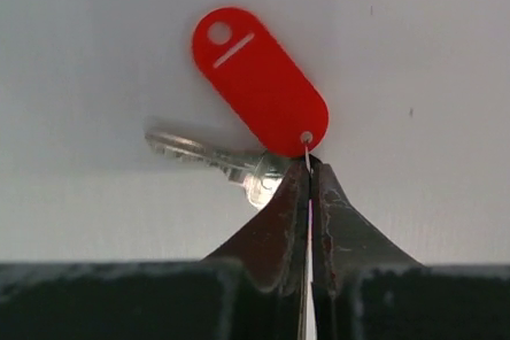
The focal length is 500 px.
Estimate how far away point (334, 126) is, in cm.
15.6
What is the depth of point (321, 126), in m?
0.152
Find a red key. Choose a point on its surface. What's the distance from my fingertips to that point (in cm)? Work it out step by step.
Where the fingertips would meet: at (310, 173), depth ≈ 14.9 cm
Red key: at (244, 62), depth ≈ 14.2 cm
Forward = object depth − fingertip depth = 14.2 − 14.9 = -0.7 cm
Right of the fingertips ≈ -1.9 cm
Down from the fingertips ≈ -3.2 cm
Distance = √(forward² + right² + down²) = √((-0.7)² + (-1.9)² + (-3.2)²) = 3.8 cm
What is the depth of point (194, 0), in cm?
13.6
